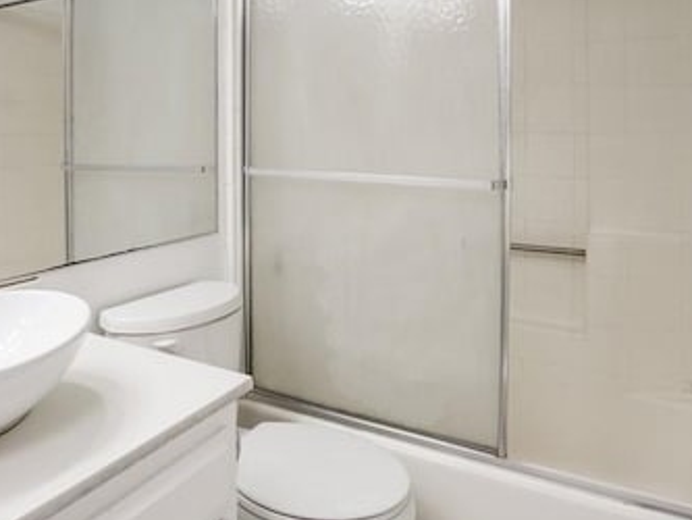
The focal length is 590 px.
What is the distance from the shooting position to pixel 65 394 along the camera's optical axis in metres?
0.90

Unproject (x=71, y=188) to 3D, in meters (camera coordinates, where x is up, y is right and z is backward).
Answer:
(0.18, -0.69, -1.40)

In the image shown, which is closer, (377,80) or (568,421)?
(377,80)

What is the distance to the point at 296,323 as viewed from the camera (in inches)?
79.0

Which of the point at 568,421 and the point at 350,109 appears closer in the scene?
the point at 350,109

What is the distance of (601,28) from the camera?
2300 mm

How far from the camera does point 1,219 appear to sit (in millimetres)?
1221

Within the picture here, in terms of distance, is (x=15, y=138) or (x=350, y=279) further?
(x=350, y=279)

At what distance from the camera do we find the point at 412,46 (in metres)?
1.69

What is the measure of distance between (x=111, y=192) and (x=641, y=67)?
75.8 inches

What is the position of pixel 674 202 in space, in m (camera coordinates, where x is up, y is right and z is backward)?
(0.22, 1.14, -2.31)

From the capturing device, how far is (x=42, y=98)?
129cm

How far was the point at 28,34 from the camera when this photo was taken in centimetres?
123

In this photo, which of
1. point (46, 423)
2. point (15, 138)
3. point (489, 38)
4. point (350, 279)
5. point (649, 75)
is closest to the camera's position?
point (46, 423)

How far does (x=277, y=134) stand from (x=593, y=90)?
1.24 m

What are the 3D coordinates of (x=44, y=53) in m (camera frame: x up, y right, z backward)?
(0.49, -0.72, -1.29)

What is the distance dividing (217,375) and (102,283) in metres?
0.67

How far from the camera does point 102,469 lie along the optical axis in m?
0.72

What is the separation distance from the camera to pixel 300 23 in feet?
6.01

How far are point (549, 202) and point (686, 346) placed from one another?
2.18 feet

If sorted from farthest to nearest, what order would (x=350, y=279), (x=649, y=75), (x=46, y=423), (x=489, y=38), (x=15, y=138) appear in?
(x=649, y=75) → (x=350, y=279) → (x=489, y=38) → (x=15, y=138) → (x=46, y=423)

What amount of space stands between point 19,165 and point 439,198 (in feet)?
3.65

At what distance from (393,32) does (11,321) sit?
128 cm
